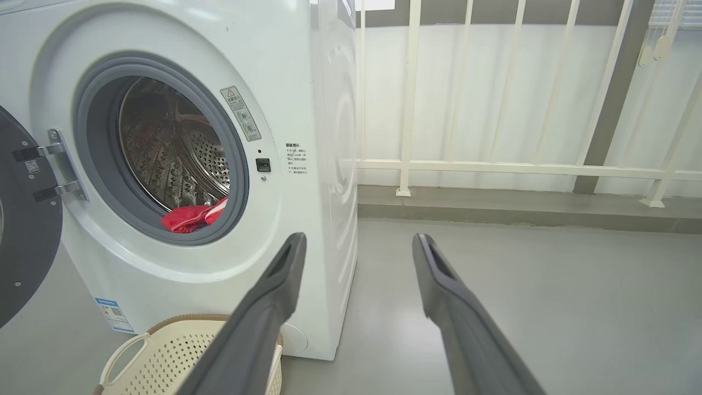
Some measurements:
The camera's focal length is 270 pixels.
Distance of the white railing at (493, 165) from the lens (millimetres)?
1156 mm
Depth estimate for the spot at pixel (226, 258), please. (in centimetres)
51.6 cm
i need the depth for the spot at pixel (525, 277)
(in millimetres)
843 mm
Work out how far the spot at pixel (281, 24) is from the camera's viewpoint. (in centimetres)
32.8 cm
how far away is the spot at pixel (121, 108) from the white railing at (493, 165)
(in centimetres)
125.5 cm
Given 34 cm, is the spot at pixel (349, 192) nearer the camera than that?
No
